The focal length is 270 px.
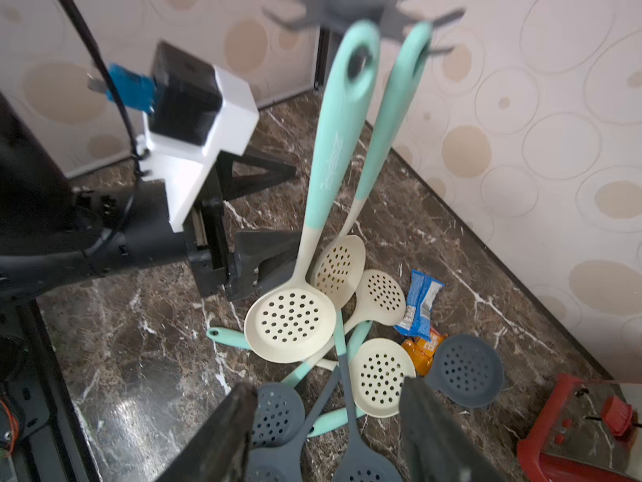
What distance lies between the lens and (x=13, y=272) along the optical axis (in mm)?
157

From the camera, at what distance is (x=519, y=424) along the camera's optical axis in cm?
43.1

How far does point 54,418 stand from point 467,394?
0.58 metres

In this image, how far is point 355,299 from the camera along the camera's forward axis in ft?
1.59

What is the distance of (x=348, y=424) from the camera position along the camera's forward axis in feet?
1.27

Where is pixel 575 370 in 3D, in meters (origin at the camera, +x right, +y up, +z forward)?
(0.473, -0.223, 0.484)

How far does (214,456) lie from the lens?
64mm

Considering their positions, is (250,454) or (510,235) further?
(510,235)

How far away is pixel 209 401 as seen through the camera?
0.39m

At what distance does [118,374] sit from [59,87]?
43.8 cm

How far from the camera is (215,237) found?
0.20 meters

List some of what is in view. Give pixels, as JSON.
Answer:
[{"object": "skimmer", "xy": [321, 167]}]

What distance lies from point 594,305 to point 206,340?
68.9 centimetres

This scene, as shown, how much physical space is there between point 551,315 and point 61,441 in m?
0.83

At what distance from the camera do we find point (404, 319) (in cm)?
46.0

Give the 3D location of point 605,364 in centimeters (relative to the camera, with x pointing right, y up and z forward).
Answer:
(56.2, -22.8, 51.3)

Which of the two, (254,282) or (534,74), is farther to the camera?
(534,74)

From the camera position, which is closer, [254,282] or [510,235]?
[254,282]
